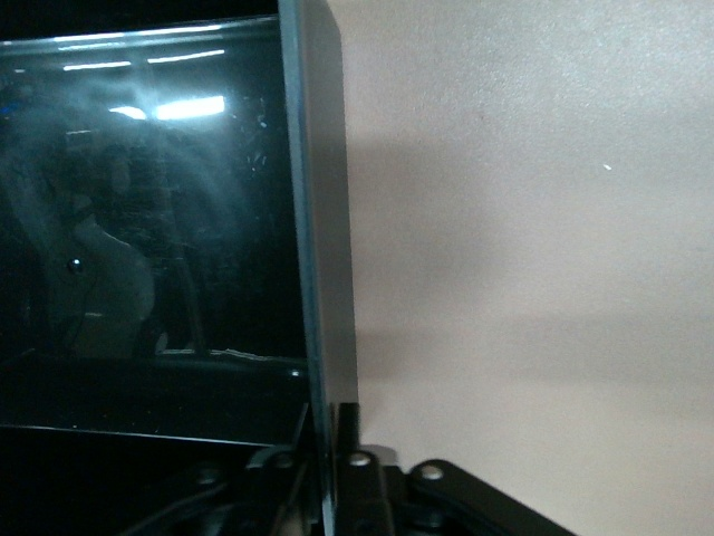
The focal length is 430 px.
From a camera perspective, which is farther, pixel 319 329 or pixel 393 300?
pixel 393 300

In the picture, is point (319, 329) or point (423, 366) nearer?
point (319, 329)

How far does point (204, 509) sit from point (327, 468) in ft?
0.115

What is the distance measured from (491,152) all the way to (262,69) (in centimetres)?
10.2

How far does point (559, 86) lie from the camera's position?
172 millimetres

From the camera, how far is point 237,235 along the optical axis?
20.4 centimetres

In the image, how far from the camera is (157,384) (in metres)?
0.237

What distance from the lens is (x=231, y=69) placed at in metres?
0.180

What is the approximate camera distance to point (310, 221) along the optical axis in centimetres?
10.0

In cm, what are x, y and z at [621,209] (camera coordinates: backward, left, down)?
(-18.4, -11.3, -2.6)

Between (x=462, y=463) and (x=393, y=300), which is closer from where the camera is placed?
(x=393, y=300)

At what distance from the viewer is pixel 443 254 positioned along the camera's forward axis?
20.2 cm

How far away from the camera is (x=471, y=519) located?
0.303ft

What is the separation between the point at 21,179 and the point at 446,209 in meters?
0.205

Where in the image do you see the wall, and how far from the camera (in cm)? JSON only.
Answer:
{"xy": [318, 223], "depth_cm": 10.8}

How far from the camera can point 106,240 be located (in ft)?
0.701

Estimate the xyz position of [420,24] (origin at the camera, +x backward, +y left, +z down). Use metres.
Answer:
(-0.172, -0.024, -0.099)

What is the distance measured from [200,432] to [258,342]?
5.4 centimetres
